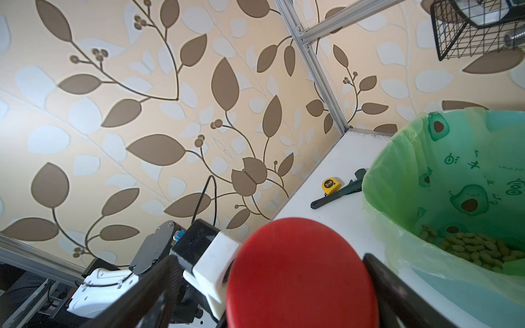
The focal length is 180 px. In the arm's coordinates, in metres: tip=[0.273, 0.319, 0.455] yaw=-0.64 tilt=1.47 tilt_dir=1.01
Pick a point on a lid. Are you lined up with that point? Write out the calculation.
Lid: at (300, 272)
Going straight down, the gripper lands at: (268, 265)
Gap right in the image ~ 0.018 m
Gap up in the image ~ -0.009 m
Image right, in the arm's axes = (cos(yaw), sin(yaw)) = (cos(-0.64), sin(-0.64)) = (0.802, -0.597)
Image up, in the arm's axes = (-sin(yaw), cos(yaw)) = (0.597, 0.802)
Move = gap right * image right + gap up * image up = 0.018 * (0.802, -0.597) + (-0.009) * (0.597, 0.802) = (0.009, -0.018) m
Target = tip + move = (0.273, 0.319) + (0.009, -0.018) = (0.282, 0.301) m
Length of the move = sqrt(0.009**2 + (-0.018)**2) = 0.02012 m
Lined up (within 0.02 m)? 0.02012 >= 0.02, so no
